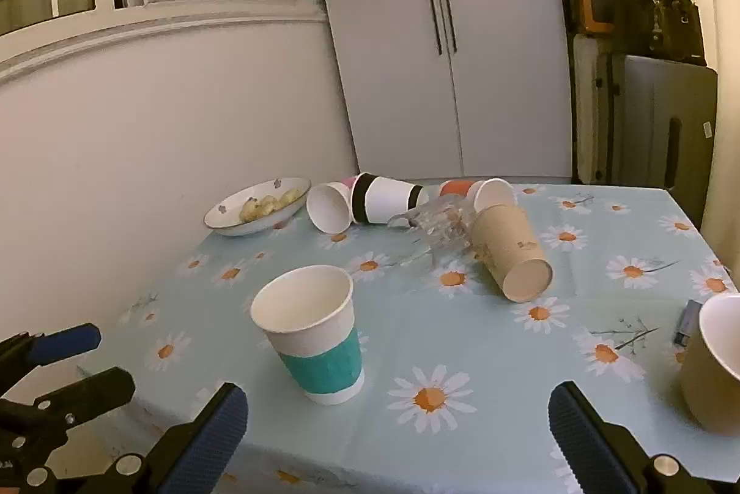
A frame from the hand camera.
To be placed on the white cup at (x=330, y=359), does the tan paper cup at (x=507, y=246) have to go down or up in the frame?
Down

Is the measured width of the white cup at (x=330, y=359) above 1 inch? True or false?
True

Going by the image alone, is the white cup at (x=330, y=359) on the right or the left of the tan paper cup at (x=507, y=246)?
Left

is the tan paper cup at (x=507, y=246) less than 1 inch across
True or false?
False

